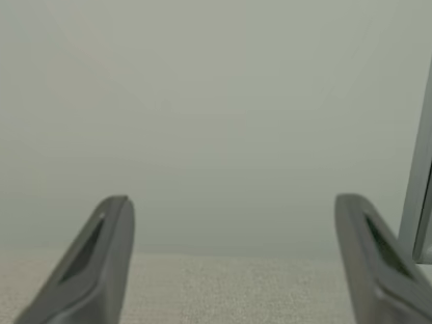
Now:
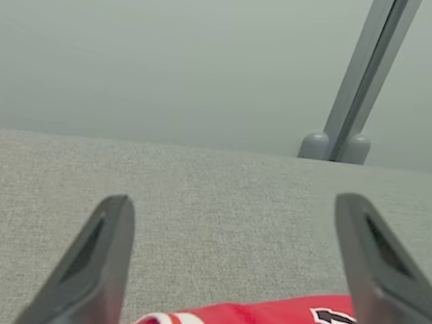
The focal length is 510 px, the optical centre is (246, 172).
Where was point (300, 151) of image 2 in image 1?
hidden
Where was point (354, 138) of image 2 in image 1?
[430, 249]
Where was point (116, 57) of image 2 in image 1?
[200, 193]
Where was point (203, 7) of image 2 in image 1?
[269, 144]
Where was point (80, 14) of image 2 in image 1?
[169, 160]
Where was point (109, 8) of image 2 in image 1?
[192, 154]
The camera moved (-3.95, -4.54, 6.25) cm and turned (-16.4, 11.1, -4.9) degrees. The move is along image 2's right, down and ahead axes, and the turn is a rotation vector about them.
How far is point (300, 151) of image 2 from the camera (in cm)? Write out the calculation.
In image 1: hidden, so can't triangulate
Depth by eye ≈ 76.4 cm
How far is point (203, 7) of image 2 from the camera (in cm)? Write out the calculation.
In image 1: (269, 144)
Lens distortion: small
With the camera's turn undone = (269, 144) rotated by (16.4, -11.1, 4.9) degrees = (177, -13)
Parallax in x = 177 − 203 = -26 px
Pixels from centre = 177 − 246 = -69 px
Depth = (focal length × move right − pixels from centre × move ahead) ÷ parallax = (510 × (-3.95) − (-69) × 6.25) ÷ (-26) = (-2014.5 − (-431.25)) ÷ (-26) = -1583.25 ÷ (-26) = 60.9 cm
